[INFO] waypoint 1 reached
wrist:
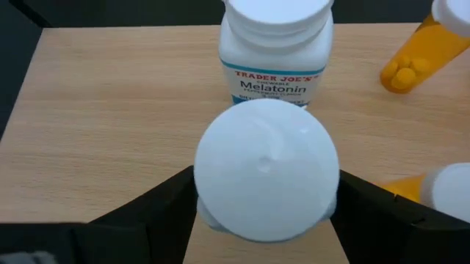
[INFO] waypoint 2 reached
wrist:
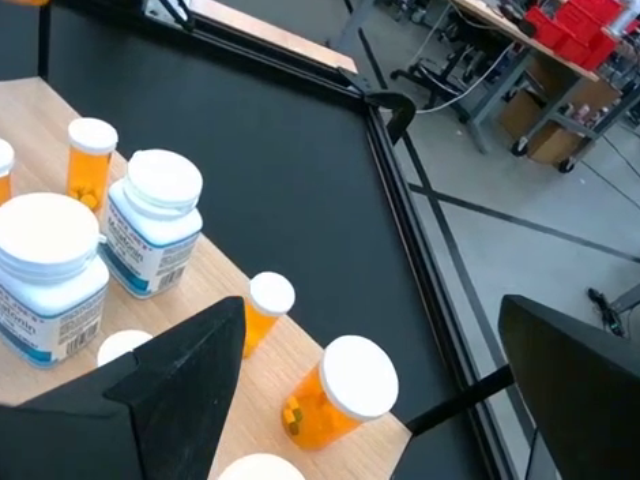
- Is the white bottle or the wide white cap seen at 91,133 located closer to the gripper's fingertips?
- The white bottle
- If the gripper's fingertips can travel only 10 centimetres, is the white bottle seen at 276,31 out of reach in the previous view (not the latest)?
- No
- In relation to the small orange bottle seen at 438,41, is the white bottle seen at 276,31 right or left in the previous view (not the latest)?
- Left
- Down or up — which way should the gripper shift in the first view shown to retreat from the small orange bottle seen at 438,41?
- Down
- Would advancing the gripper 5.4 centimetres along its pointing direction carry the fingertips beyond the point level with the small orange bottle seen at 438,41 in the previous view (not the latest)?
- Yes
